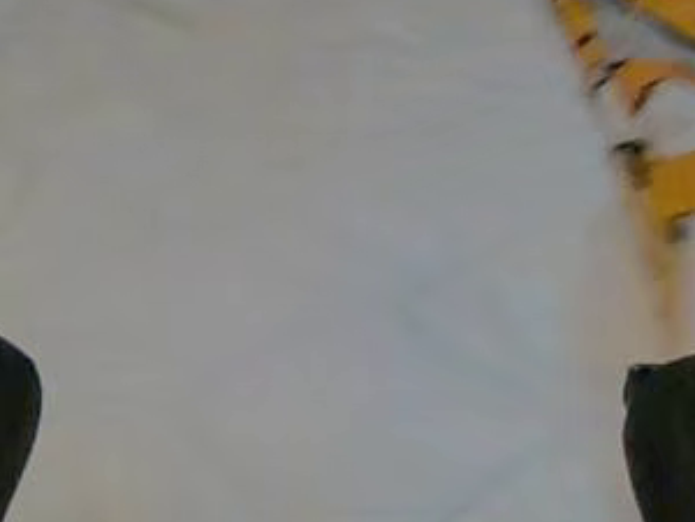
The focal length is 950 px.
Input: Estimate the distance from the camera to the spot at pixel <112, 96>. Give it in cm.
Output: 64.1
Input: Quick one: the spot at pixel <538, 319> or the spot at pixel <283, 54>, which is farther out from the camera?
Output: spot at pixel <283, 54>
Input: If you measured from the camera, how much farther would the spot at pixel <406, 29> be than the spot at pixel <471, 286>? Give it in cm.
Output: 24.7
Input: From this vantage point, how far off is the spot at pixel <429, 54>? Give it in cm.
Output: 62.9
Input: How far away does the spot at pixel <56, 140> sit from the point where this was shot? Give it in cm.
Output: 59.5
